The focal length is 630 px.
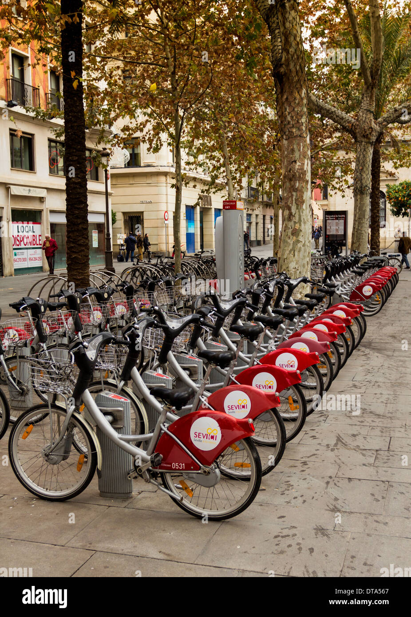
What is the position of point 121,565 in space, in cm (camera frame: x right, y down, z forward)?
(-44, 134, 329)

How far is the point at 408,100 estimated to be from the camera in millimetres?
22781

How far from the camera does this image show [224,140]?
23328 millimetres

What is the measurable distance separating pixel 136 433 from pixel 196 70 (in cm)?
1223

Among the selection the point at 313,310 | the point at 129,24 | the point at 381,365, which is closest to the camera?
the point at 381,365

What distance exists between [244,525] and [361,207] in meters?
18.3

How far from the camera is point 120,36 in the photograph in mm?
35469

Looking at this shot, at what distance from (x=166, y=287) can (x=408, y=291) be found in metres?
12.2

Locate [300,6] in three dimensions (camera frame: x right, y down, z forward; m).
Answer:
(2.71, -8.64, 18.08)

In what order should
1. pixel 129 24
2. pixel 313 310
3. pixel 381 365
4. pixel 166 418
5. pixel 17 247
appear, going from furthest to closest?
pixel 17 247
pixel 129 24
pixel 313 310
pixel 381 365
pixel 166 418

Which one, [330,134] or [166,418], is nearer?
[166,418]

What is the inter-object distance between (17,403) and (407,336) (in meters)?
7.06

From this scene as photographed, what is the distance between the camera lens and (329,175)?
3253 centimetres

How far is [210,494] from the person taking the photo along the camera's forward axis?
4.07 meters

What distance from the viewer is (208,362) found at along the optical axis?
4.30 meters

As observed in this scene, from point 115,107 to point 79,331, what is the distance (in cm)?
1485

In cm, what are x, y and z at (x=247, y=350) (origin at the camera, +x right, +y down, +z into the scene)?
(44, 44, 658)

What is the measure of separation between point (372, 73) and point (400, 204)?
1697cm

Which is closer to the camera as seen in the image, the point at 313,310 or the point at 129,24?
the point at 313,310

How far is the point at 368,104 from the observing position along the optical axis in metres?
19.6

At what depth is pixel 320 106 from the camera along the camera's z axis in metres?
17.3

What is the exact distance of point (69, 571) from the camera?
10.6ft

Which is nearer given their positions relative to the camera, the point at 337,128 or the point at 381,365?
the point at 381,365
